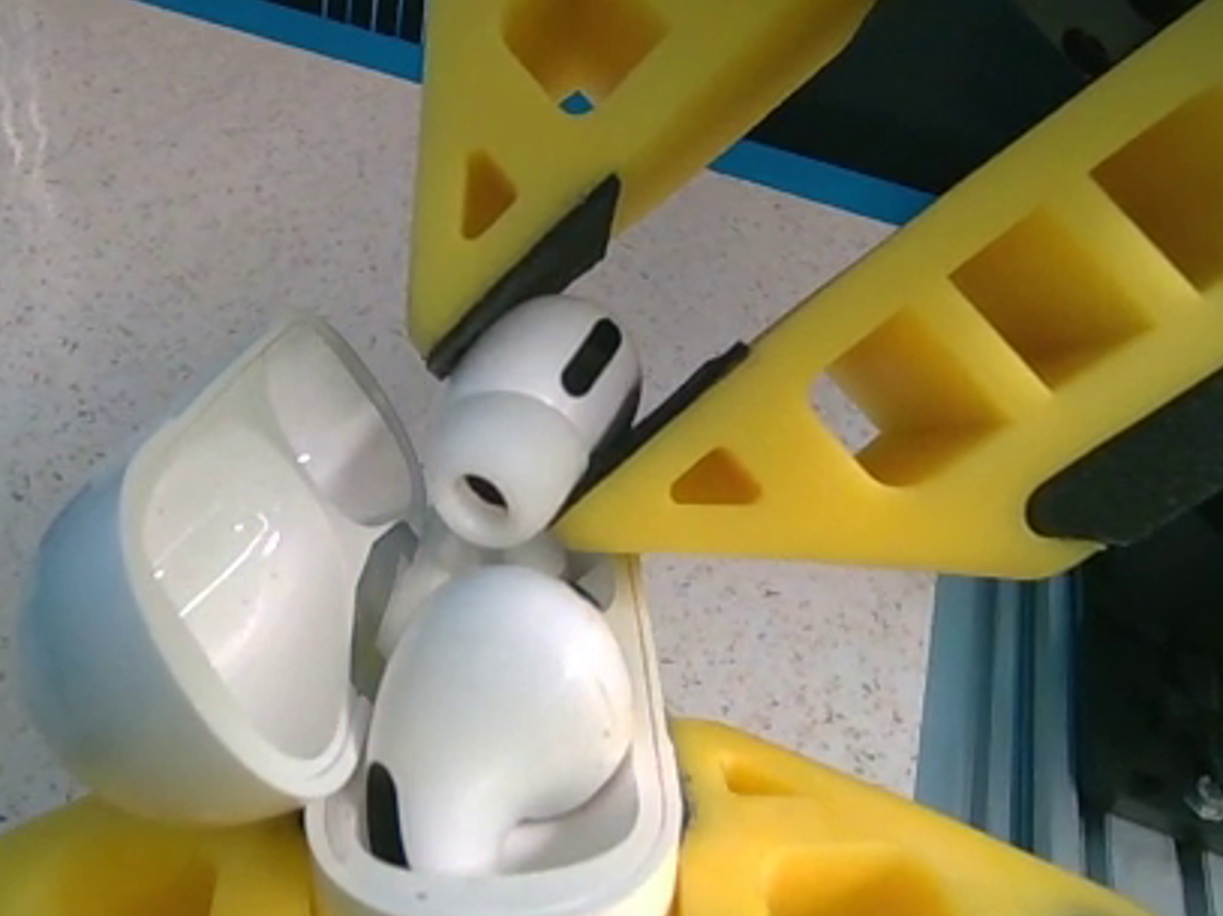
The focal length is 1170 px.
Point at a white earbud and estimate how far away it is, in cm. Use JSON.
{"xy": [500, 719], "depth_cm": 6.3}
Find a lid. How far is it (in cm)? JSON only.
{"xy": [199, 578], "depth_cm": 6.4}
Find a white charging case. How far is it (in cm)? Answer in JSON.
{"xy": [193, 644], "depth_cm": 5.7}
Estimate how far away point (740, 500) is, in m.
0.09
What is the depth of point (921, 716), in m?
0.39
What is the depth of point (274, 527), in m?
0.07
